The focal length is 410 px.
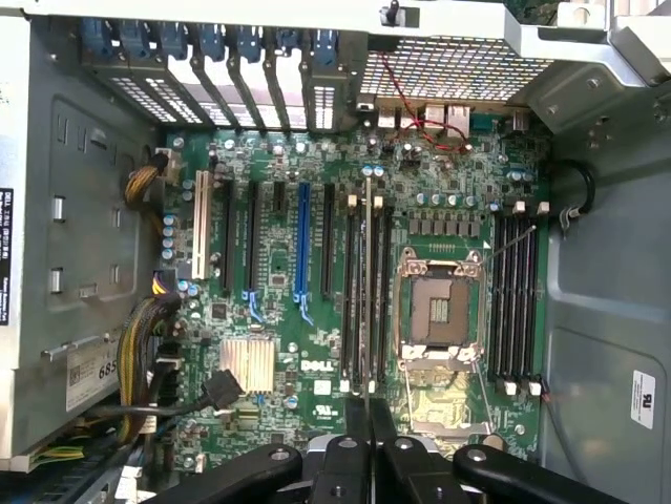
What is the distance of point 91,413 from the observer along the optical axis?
0.840ft

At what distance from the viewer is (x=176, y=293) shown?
288 millimetres

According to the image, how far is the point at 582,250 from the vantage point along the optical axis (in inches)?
12.35

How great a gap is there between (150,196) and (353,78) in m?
0.184

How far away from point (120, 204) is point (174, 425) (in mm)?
185

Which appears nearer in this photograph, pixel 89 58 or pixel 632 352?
pixel 89 58

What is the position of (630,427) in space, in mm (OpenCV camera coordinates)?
(181, 108, 250)

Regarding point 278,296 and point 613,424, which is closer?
point 613,424

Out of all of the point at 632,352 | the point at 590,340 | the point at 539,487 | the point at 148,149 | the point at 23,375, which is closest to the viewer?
the point at 539,487

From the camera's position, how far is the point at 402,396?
0.347 meters

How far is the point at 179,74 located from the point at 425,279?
235 mm

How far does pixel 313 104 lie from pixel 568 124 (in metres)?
0.176

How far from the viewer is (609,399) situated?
27.0cm

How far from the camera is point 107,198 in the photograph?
26.9 cm

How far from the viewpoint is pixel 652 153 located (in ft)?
0.789

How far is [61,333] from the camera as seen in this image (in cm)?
22.4

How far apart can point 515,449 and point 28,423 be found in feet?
1.153

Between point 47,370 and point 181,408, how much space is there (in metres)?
0.084

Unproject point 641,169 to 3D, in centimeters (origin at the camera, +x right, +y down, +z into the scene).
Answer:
(18.8, -5.1, 25.3)

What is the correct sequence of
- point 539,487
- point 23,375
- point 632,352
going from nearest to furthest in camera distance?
point 539,487
point 23,375
point 632,352

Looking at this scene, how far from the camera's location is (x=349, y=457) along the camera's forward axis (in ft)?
0.308

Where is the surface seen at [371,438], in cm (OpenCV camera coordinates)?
(1.0, 5.0, 11.0)

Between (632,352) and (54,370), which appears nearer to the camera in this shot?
(54,370)
